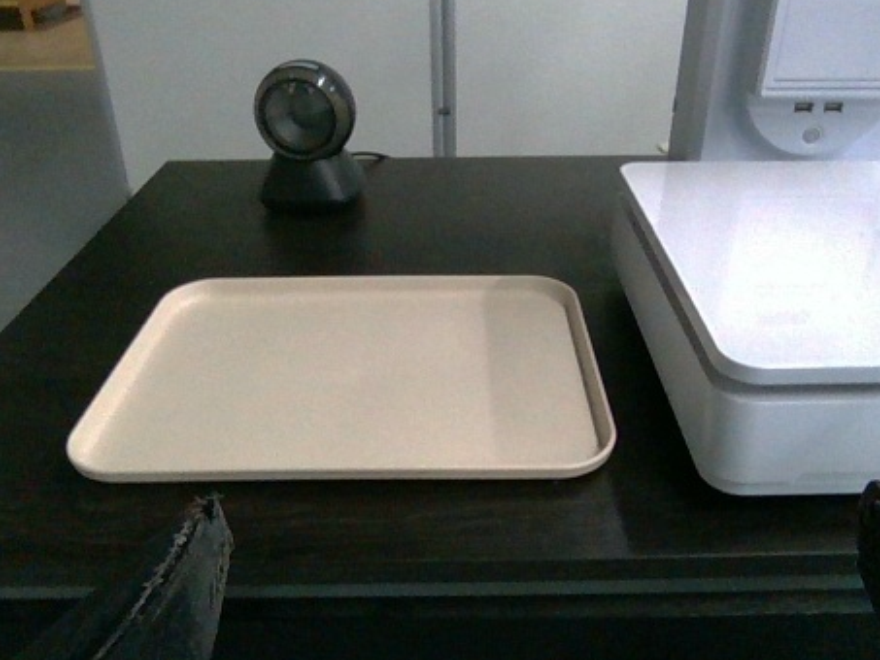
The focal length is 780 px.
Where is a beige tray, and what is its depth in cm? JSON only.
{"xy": [253, 379], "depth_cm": 49.4}
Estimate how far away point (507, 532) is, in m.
0.39
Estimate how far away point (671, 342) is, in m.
0.44
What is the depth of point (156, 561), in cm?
8.4
